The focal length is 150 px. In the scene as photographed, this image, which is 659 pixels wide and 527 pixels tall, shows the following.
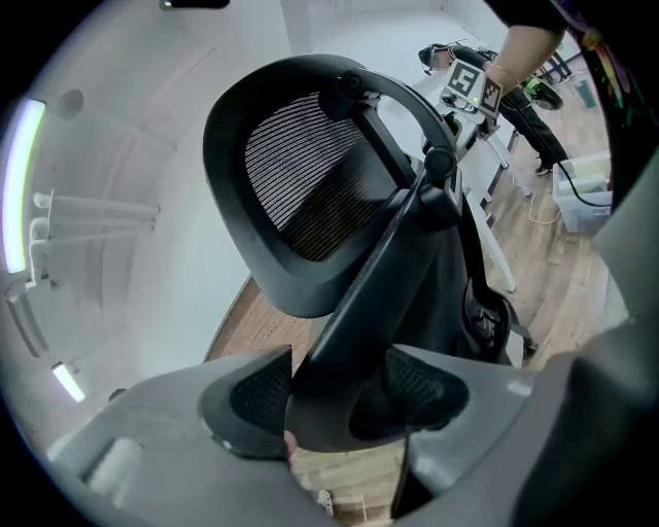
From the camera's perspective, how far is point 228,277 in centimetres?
120.3

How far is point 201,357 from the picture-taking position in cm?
134.5

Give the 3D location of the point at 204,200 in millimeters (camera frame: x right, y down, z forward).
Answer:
(-1109, -575, 1063)

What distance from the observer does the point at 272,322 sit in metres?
1.388

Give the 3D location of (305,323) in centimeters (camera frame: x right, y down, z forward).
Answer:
(-25.3, 54.3, 139.8)

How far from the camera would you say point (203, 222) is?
43.22 inches

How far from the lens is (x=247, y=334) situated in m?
1.404

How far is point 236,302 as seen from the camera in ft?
4.281

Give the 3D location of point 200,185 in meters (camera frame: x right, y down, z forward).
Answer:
(-1.165, -0.713, 1.034)

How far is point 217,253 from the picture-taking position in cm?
116.0

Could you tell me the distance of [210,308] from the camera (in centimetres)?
124.1

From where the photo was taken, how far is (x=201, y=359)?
4.426 ft
